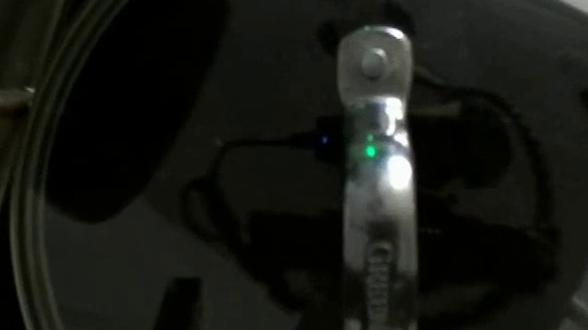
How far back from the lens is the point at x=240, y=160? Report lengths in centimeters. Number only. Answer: 21.8
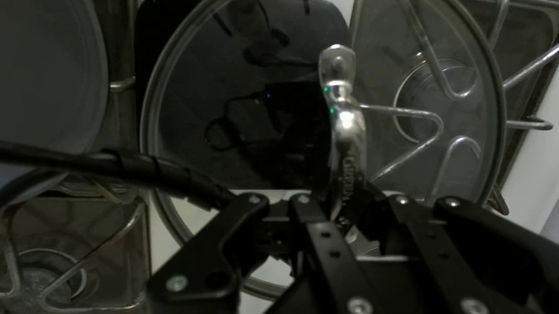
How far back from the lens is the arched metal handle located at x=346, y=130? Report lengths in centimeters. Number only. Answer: 14.4
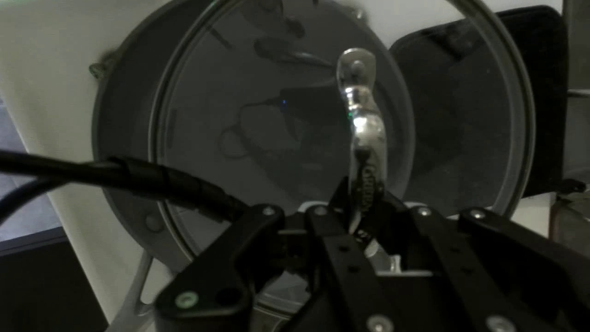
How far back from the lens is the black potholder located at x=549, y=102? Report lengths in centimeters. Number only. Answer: 30.3
